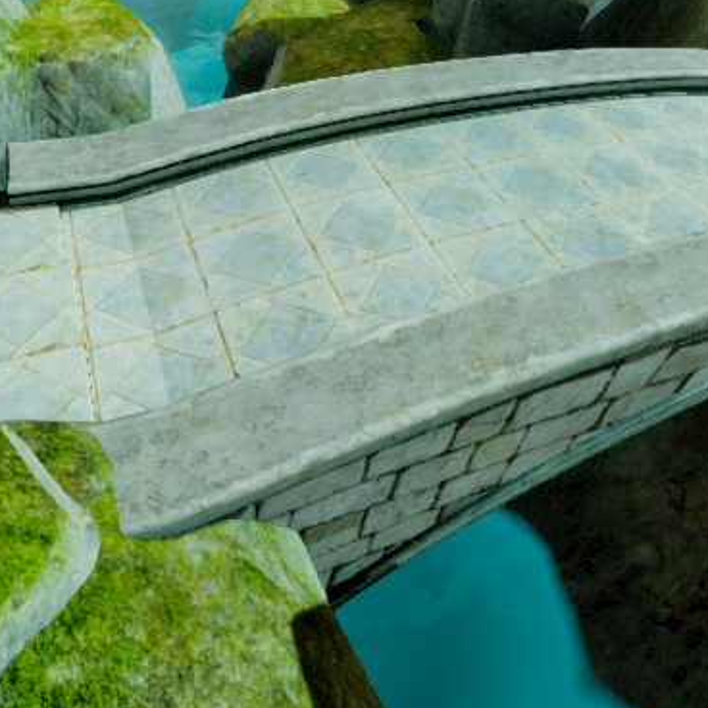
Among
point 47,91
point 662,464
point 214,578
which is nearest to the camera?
point 214,578

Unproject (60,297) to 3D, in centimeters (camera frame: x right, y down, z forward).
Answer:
(-219, -45, 454)

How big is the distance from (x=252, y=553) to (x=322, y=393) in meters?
1.10

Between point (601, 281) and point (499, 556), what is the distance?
964cm

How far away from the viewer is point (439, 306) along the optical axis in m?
4.17

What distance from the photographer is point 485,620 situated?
12.8 meters

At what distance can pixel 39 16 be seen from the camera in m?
6.23

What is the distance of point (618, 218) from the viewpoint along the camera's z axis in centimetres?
540

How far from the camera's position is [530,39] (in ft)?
36.4

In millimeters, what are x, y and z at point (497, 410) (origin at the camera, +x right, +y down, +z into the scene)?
(1004, 364, 4442)

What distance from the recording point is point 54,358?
4207mm

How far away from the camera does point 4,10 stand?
5745mm

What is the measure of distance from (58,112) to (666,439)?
10.4m

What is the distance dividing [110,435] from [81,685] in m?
1.25

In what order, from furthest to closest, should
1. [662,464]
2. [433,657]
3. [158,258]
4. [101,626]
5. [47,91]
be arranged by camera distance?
[433,657] > [662,464] > [47,91] > [158,258] > [101,626]

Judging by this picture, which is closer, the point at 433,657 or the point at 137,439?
the point at 137,439

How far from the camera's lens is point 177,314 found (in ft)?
15.3

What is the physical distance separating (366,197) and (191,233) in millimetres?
1555

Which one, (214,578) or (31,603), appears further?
(214,578)

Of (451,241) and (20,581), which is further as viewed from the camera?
(451,241)

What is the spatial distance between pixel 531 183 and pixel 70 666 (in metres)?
4.95

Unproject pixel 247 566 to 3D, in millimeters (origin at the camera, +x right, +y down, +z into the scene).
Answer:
(-642, 1231, 3898)

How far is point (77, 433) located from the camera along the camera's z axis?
11.7 ft
